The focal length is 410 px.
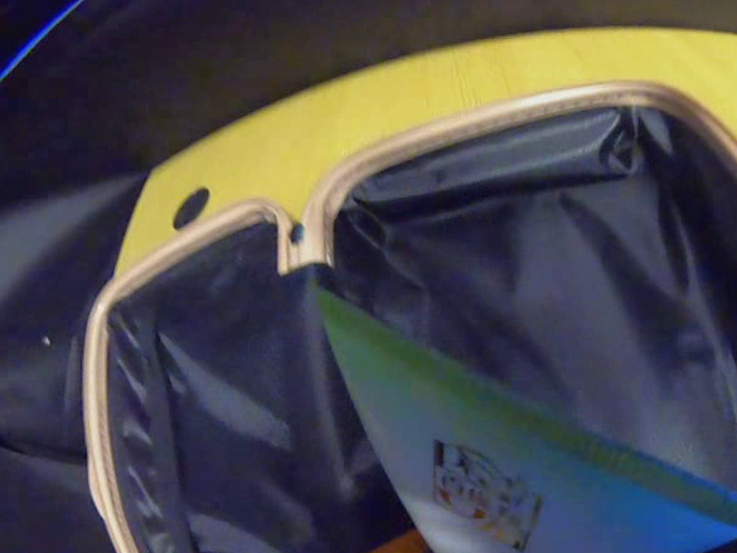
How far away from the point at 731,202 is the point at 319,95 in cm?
38.4

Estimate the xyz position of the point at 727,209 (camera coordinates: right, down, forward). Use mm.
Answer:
(170, -48, 139)

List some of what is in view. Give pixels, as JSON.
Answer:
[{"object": "blue-and-green skin care tube", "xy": [524, 456]}]

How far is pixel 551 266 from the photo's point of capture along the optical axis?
0.207 metres

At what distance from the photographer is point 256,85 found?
0.354 m

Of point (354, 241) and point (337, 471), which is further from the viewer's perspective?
point (354, 241)

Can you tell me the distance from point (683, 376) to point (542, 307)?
8.7cm

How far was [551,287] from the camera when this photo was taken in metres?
0.201

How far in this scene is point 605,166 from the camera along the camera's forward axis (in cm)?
20.6

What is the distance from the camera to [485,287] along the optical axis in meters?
0.218

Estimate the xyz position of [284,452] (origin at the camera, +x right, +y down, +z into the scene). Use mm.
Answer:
(-50, 98, 188)

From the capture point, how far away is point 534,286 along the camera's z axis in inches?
8.08

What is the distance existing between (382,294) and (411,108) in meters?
0.200

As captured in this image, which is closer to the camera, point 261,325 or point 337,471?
point 337,471

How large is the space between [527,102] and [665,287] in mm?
141

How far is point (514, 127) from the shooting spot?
202 millimetres

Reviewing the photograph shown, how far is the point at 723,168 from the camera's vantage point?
136 millimetres
